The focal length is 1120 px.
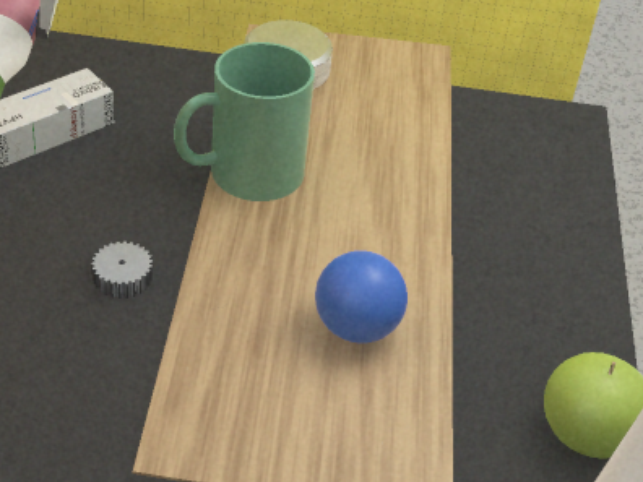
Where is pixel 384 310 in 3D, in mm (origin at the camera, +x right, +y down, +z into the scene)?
(43, 48, 801)

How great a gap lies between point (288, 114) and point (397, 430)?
0.863 feet

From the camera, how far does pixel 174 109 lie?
1.035 meters

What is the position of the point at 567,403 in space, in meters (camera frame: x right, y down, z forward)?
(0.158, 0.104, 0.761)

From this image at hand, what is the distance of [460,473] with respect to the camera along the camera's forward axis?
0.771 meters

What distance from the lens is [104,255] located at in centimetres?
86.3

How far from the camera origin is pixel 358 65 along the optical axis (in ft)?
3.637

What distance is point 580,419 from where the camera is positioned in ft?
2.477

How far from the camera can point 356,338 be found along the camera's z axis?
0.813 metres

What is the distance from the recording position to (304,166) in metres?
0.962

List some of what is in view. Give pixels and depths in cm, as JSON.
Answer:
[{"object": "gear", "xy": [122, 270], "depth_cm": 85.4}, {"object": "mug", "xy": [255, 125], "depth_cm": 89.2}]

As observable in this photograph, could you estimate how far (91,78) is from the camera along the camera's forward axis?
0.997 metres
